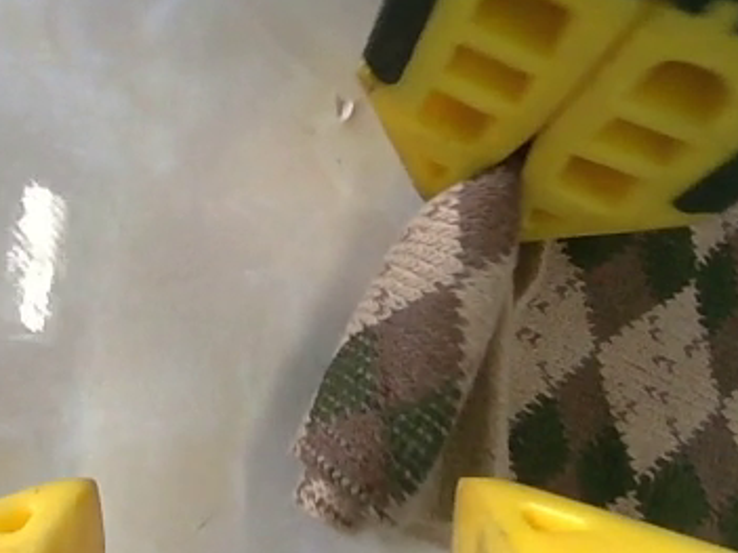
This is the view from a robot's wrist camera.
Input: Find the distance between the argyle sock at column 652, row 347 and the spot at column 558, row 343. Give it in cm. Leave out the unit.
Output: 1.9
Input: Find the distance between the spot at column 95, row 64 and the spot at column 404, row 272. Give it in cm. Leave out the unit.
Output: 5.9
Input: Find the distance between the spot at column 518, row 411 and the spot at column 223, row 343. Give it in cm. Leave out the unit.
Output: 5.1
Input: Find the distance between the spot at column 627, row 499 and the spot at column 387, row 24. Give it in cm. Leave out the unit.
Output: 9.4
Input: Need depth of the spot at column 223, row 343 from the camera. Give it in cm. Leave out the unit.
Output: 13.1
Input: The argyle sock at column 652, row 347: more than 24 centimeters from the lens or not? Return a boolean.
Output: False
